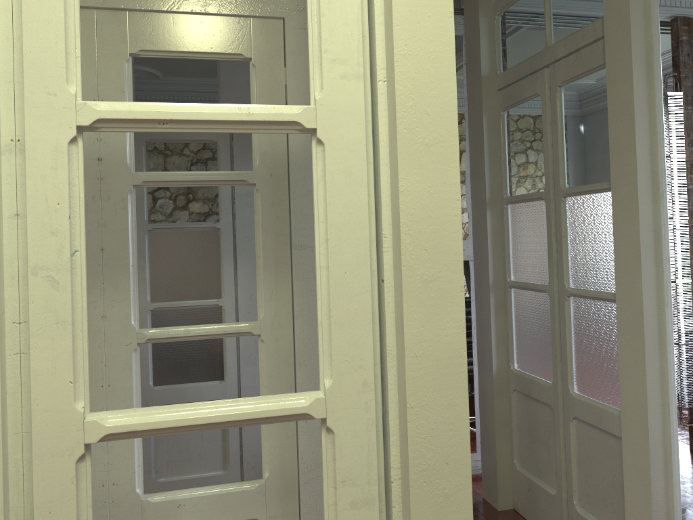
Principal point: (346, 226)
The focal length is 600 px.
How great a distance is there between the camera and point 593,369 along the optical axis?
2.46 m

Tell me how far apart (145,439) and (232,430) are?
1.43 ft

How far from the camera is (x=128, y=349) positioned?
1.64 meters

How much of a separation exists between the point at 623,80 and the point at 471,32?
4.23 feet

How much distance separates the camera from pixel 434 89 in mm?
914

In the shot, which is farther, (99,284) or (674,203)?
(674,203)

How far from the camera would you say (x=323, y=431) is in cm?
91

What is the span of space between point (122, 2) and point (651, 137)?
5.73 feet

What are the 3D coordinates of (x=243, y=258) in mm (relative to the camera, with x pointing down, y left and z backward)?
(174, 554, -3214)

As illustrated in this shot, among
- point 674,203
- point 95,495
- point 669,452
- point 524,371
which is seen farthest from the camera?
point 674,203

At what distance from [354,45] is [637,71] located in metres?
1.52

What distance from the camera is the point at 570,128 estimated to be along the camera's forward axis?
2565 millimetres

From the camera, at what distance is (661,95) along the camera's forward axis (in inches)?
81.7

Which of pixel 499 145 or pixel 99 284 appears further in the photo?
pixel 499 145

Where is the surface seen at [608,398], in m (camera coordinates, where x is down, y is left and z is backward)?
(0.68, -1.04, -2.38)

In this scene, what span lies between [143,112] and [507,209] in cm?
251

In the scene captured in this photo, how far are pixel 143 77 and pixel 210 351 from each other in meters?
1.48

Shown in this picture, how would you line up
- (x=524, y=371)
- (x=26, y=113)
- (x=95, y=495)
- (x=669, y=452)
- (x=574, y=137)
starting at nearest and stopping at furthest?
(x=26, y=113) < (x=95, y=495) < (x=669, y=452) < (x=574, y=137) < (x=524, y=371)

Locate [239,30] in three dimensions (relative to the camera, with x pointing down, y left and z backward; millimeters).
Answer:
(-569, 309, -1737)

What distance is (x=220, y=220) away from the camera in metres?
3.19

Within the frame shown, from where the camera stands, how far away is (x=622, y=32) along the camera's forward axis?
2.10m

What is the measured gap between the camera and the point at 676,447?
2049 millimetres

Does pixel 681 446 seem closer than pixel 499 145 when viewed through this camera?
No
